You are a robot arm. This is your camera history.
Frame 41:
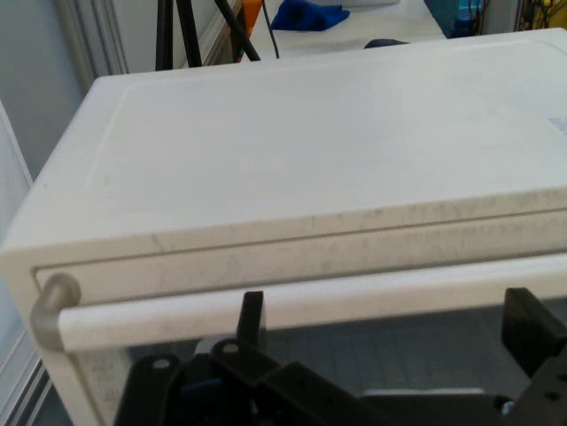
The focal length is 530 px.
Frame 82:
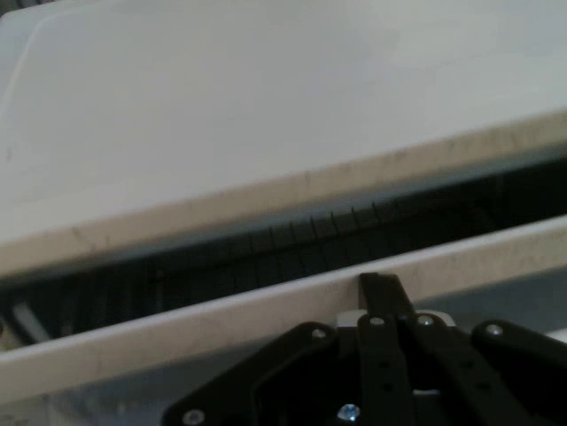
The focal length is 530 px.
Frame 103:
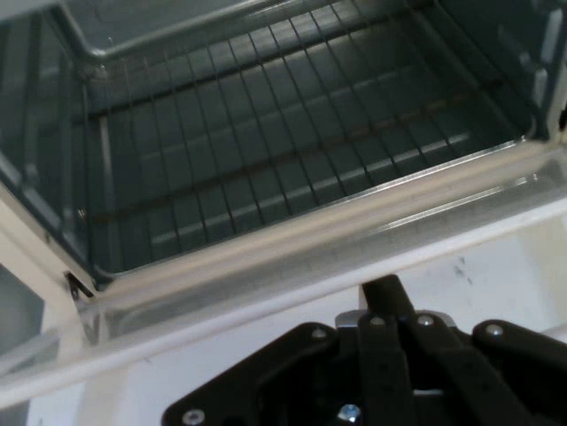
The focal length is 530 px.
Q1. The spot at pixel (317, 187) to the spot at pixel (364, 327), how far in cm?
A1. 31.0

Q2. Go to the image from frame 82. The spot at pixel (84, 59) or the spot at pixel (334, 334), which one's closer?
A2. spot at pixel (334, 334)

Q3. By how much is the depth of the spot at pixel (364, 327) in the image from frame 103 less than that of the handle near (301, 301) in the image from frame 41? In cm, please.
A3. 15.4

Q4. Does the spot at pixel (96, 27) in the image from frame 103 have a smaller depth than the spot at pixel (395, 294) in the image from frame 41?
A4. no

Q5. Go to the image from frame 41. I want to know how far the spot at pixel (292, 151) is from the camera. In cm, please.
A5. 39.5

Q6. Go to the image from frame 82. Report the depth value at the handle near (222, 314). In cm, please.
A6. 18.7

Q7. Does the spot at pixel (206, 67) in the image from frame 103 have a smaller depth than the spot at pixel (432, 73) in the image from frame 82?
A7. no

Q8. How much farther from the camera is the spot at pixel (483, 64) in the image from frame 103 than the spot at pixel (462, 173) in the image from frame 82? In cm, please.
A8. 23.7

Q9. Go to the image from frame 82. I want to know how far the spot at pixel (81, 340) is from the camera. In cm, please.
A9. 18.6

